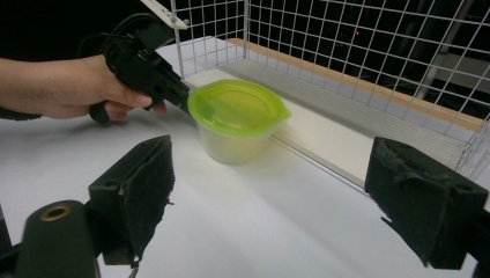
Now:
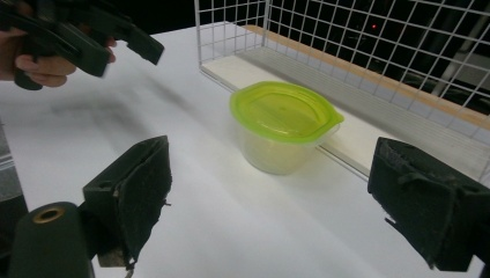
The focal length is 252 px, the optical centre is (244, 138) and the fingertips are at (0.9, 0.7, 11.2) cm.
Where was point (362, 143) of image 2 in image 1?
[328, 139]
